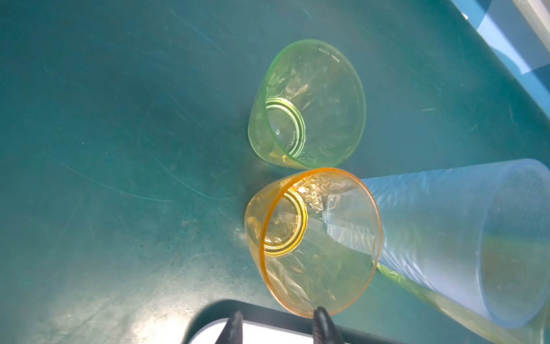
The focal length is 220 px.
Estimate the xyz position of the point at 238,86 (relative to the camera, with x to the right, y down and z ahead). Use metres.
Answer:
(-0.033, -0.069, 0.202)

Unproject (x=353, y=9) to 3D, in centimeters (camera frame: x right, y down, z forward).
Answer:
(8.4, -15.9, 24.9)

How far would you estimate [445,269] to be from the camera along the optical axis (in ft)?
0.36

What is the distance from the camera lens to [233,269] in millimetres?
193

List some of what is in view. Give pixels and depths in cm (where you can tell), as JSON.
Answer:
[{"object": "short green tumbler", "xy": [307, 107]}, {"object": "tall blue tumbler", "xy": [459, 242], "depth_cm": 10.3}, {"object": "dark green table", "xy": [104, 147], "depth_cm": 16.5}, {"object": "short amber tumbler", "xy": [310, 242]}]

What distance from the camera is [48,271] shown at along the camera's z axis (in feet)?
0.49

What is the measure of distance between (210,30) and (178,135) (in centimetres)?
8.8

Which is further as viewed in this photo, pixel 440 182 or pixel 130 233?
pixel 130 233

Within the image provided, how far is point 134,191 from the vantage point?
6.70 inches

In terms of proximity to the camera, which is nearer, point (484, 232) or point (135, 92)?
point (484, 232)

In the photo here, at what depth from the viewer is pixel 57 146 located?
15.6 centimetres

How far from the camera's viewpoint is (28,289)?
145 mm

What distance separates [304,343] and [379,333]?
0.11 meters

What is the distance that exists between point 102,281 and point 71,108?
0.392 ft

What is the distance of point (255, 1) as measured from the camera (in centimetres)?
21.1

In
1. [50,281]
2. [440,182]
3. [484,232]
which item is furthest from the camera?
[50,281]

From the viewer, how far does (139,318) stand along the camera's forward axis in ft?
0.54

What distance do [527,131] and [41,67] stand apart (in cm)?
61.5
